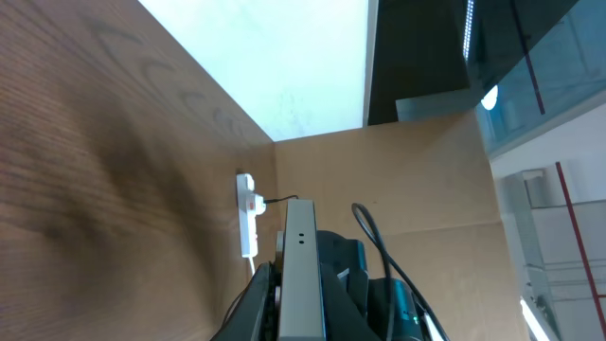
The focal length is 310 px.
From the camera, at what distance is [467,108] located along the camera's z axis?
1154 mm

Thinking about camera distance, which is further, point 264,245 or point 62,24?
point 264,245

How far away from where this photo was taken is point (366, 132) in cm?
117.9

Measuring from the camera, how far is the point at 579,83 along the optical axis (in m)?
2.31

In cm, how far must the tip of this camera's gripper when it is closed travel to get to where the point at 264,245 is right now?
88.9

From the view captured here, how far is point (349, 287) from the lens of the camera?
0.869 feet

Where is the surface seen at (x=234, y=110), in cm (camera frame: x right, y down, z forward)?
(-19.8, -16.9, 85.5)

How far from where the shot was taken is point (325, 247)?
0.28 metres

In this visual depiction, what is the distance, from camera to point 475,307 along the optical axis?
99.4 centimetres

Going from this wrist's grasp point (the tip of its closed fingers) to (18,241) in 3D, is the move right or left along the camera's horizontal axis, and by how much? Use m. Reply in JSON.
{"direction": "left", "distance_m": 0.242}

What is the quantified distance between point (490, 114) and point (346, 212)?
10.094 feet

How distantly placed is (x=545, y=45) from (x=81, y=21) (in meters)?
3.29

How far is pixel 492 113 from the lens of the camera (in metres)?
3.40

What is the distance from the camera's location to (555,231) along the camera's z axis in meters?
2.94

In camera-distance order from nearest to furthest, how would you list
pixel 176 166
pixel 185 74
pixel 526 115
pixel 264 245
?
pixel 176 166, pixel 185 74, pixel 264 245, pixel 526 115

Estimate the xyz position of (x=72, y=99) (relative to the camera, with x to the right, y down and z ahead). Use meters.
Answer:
(-0.252, -0.077, 0.329)

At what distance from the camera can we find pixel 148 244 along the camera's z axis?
0.42 metres

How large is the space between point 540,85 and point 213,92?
3053 mm

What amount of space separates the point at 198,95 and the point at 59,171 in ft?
1.23

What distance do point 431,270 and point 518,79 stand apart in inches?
109.77

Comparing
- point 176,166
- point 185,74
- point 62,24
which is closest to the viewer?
point 62,24

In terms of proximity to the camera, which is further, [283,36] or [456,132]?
[456,132]

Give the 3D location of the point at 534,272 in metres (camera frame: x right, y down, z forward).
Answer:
(2.321, 1.024, 3.085)

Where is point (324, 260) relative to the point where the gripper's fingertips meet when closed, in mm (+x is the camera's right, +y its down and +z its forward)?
(17, 43, 169)

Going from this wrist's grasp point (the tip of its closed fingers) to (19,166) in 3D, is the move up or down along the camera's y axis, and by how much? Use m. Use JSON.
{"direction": "up", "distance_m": 0.038}

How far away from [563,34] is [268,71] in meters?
2.80

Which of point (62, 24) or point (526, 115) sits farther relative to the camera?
point (526, 115)
